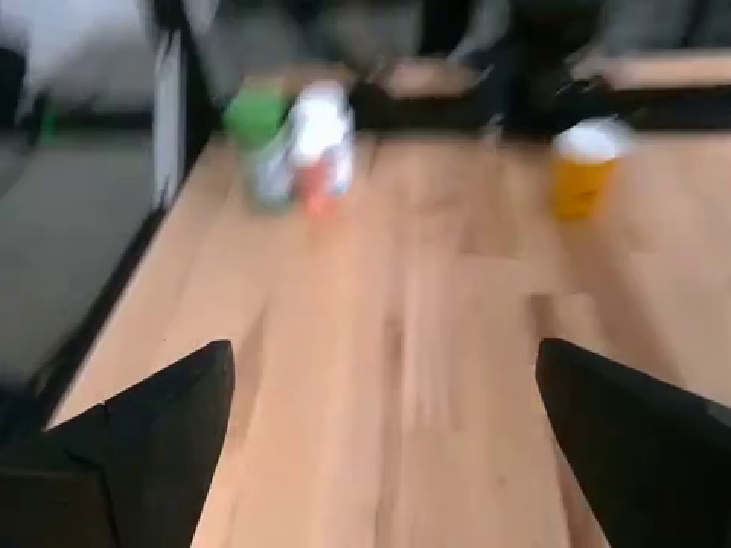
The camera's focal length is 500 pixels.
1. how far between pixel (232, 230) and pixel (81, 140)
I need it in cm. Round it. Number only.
27
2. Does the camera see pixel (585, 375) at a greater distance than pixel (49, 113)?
no
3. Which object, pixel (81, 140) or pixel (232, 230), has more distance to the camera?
pixel (81, 140)
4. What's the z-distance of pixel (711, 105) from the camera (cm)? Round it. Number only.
50
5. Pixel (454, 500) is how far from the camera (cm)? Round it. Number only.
26
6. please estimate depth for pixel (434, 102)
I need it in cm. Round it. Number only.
53
